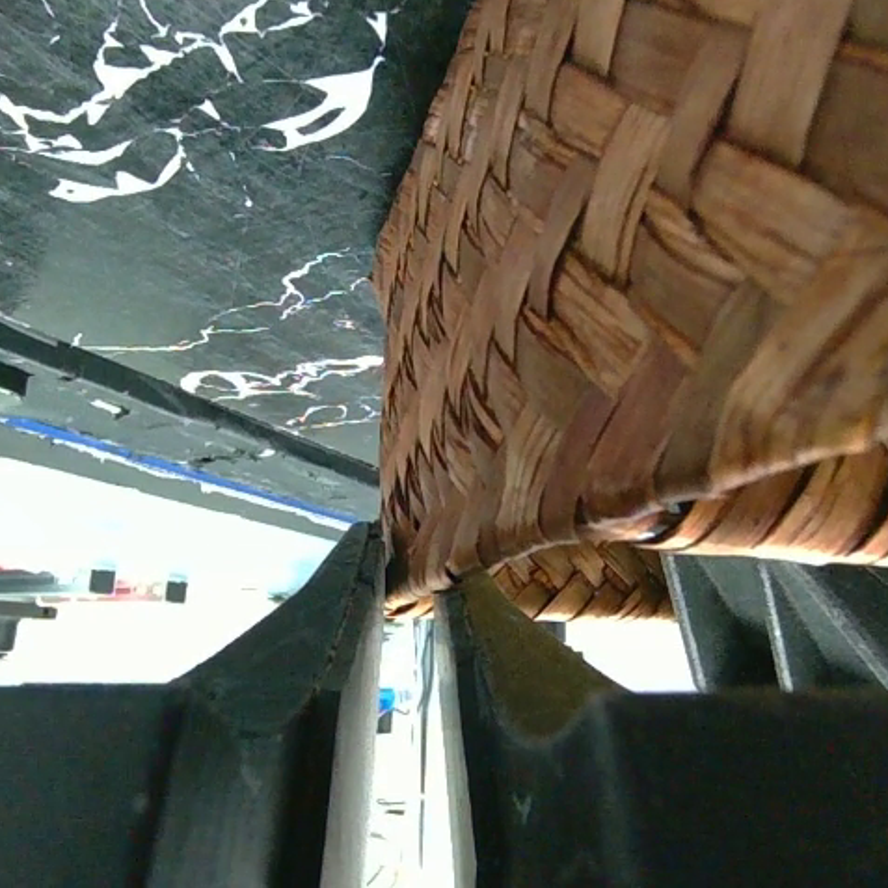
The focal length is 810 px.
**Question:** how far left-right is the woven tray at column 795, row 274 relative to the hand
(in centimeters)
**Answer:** Roughly 3.4 centimeters to the right.

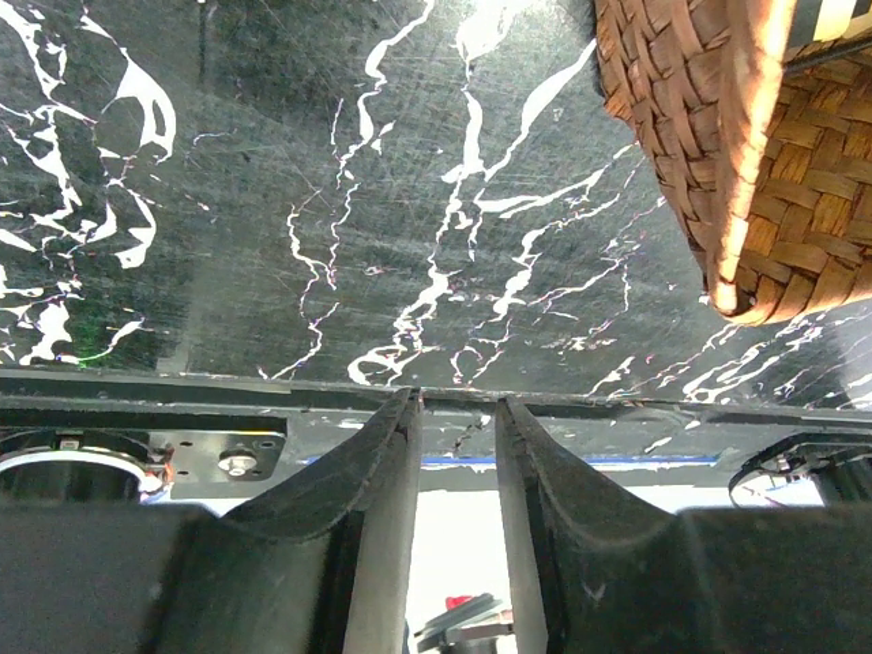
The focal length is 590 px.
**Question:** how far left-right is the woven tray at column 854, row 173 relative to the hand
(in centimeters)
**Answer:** Roughly 8.7 centimeters to the right.

